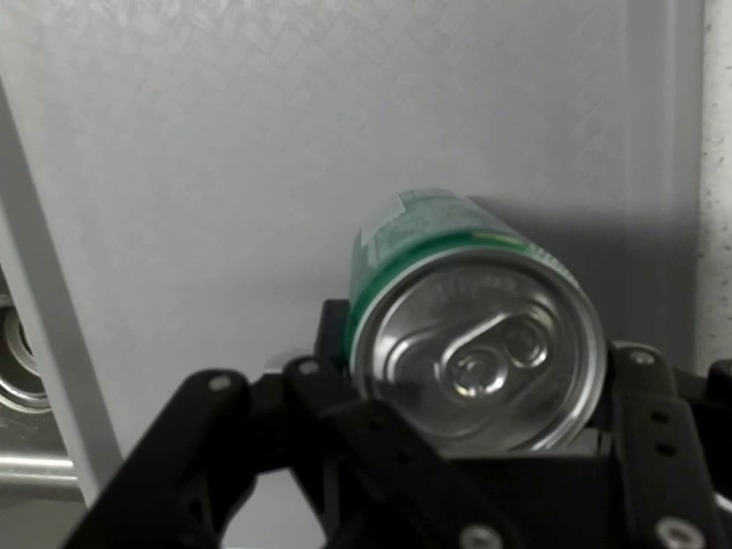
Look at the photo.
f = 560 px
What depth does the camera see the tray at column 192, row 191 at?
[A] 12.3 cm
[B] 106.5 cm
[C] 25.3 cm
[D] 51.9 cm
C
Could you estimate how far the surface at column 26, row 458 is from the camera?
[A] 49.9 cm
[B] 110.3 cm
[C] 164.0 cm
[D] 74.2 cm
A
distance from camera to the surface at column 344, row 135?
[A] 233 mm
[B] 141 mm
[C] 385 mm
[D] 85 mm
A
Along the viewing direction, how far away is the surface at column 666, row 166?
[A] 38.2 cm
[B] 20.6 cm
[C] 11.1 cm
B
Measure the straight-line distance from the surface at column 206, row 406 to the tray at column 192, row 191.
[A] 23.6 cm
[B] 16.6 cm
B
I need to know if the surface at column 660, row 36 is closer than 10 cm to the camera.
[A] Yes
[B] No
B
